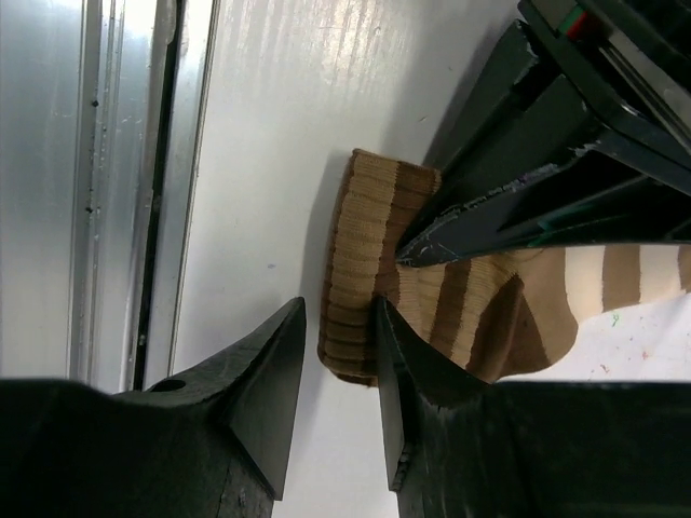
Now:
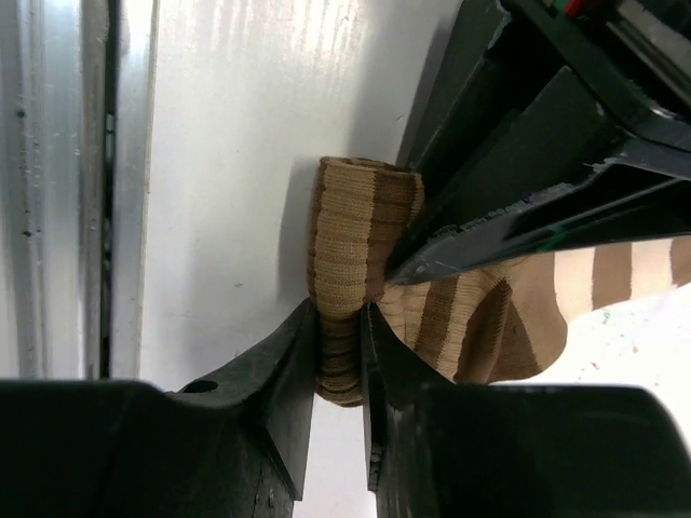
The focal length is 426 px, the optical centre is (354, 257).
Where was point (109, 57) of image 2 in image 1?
[173, 55]
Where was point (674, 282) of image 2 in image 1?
[682, 289]
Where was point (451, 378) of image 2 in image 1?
[464, 367]
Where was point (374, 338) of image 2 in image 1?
on the gripper
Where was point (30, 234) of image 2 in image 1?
[91, 210]
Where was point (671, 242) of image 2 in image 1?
[677, 249]
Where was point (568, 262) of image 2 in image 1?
[579, 262]
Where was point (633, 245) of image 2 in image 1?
[640, 249]
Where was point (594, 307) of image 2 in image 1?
[604, 308]
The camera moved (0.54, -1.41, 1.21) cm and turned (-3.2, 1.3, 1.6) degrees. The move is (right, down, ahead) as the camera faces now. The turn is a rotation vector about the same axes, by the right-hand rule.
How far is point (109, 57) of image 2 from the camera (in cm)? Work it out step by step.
Same point in image 1: (173, 55)
Lens distortion: small
Without the rotation = (173, 55) rotated by (3.2, -1.3, -1.6) degrees = (150, 28)
Shift in x = 150 - 109 = 41 px
Pixels from centre = 150 - 354 = -204 px
Depth = (focal length × move right - pixels from centre × move ahead) / shift = (426 × 0.54 - (-204) × 1.21) / 41 = (230.04 - (-246.84)) / 41 = 476.88 / 41 = 11.6 cm
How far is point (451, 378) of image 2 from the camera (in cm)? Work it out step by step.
Same point in image 1: (464, 367)
Lens distortion: small
Without the rotation = (464, 367) rotated by (3.2, -1.3, -1.6) degrees = (455, 339)
Shift in y = 339 - 378 = -39 px
Pixels from centre = 339 - 257 = 82 px
Depth = (focal length × move down - pixels from centre × move ahead) / shift = (426 × (-1.41) - 82 × 1.21) / (-39) = (-600.66 - 99.22) / (-39) = -699.88 / (-39) = 17.9 cm
